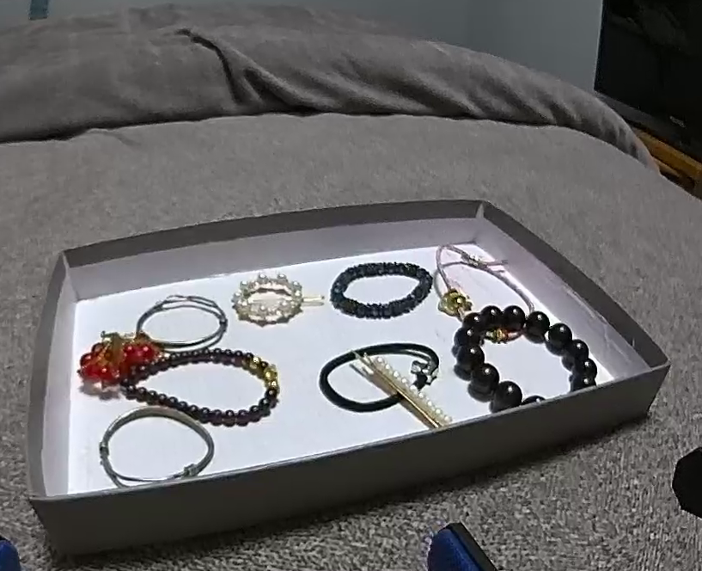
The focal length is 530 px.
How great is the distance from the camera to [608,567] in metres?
0.168

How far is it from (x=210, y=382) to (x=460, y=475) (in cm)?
12.3

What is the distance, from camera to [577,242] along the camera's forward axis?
436 millimetres

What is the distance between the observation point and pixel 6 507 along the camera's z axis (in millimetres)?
163

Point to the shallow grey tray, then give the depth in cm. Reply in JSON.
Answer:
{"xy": [313, 481], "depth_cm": 16.8}

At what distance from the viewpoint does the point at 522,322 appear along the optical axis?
0.295 meters

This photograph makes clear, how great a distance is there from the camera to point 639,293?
37.0cm

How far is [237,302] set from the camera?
0.292m

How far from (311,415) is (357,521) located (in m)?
0.060

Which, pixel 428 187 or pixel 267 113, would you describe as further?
pixel 267 113

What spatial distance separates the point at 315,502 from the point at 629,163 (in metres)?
0.806

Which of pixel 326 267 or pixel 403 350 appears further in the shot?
pixel 326 267

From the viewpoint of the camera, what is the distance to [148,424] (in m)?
0.212

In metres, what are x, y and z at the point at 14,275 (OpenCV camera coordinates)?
(-0.229, -0.015, 0.314)

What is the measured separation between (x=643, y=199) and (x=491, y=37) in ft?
6.368

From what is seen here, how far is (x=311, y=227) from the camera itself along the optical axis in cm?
33.9

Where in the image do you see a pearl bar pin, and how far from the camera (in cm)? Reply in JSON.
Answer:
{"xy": [403, 396], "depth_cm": 24.1}

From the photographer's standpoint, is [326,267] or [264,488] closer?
[264,488]

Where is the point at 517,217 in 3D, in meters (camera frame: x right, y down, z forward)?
(0.152, -0.065, 0.464)

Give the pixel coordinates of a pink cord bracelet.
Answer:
(472, 267)
